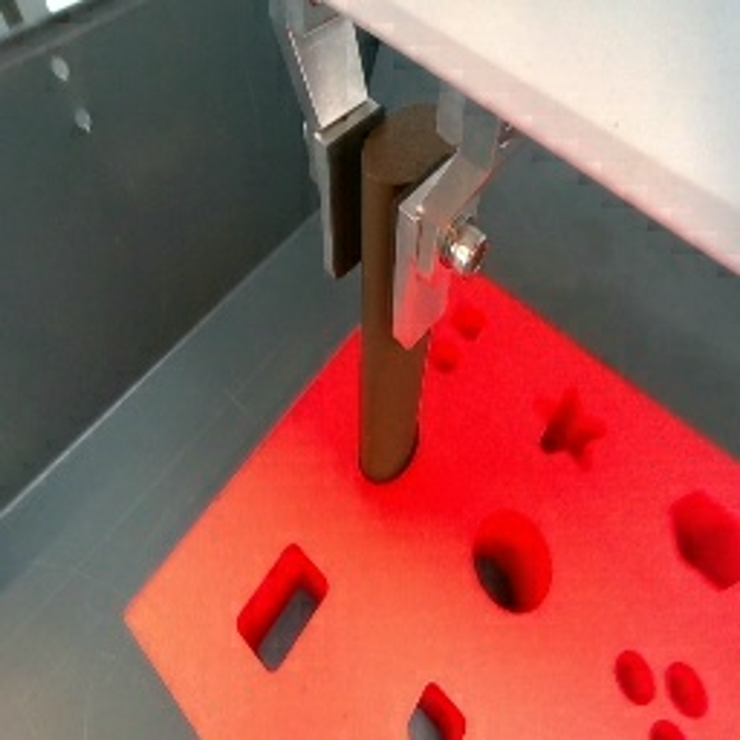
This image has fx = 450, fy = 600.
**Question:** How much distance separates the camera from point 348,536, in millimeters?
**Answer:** 205 millimeters or so.

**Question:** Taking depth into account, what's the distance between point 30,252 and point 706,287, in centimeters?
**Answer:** approx 39.5 centimeters

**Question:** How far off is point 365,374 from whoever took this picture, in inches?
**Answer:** Roughly 6.9 inches from the viewpoint.

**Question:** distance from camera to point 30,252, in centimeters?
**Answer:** Estimated at 23.6 centimeters.

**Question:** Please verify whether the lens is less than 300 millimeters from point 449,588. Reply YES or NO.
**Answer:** YES

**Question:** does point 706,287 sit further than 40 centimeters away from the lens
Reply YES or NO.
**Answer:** NO

